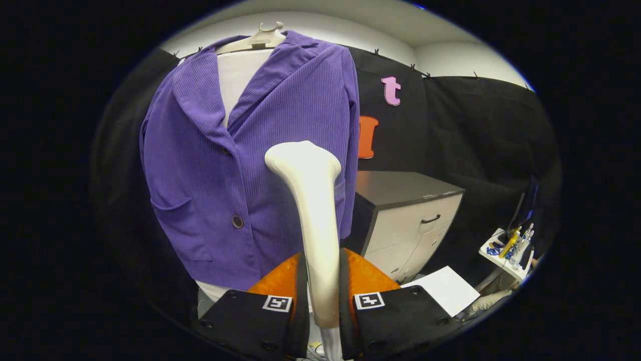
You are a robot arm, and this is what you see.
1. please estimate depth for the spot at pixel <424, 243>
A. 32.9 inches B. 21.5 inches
B. 21.5 inches
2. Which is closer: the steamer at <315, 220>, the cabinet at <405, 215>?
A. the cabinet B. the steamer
B. the steamer
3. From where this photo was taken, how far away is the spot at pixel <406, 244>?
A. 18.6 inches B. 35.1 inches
A. 18.6 inches
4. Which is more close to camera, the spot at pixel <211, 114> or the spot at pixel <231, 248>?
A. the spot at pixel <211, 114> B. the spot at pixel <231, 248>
A. the spot at pixel <211, 114>
